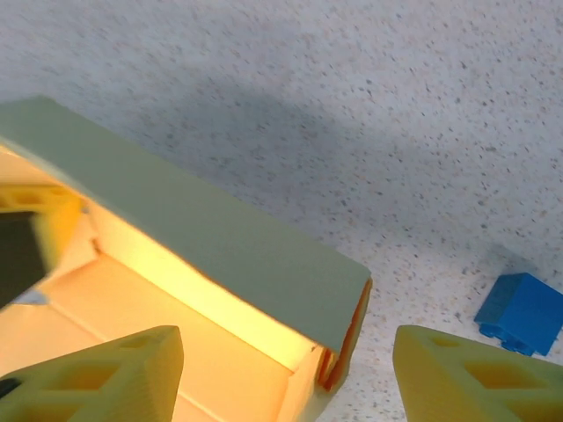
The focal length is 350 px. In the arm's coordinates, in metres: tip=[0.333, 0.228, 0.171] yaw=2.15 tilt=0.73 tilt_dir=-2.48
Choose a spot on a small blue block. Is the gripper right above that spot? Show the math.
Small blue block: pixel (521, 312)
Where the gripper would land: (287, 342)
Error right in the image ≈ 0.132 m
Error up in the image ≈ 0.004 m
Image right, in the arm's axes = (cos(yaw), sin(yaw)) = (cos(2.15), sin(2.15)) = (-0.547, 0.837)
Image up, in the arm's axes = (-sin(yaw), cos(yaw)) = (-0.837, -0.547)
Move = error right × image right + error up × image up = 0.132 × (-0.547, 0.837) + 0.004 × (-0.837, -0.547) = (-0.076, 0.108) m
Goal = tip + move = (0.333, 0.228) + (-0.076, 0.108) = (0.257, 0.336) m
Length of the move = √((-0.076)² + 0.108²) = 0.132 m
Lined up (within 0.02 m)? 0.132 ≥ 0.02, so no
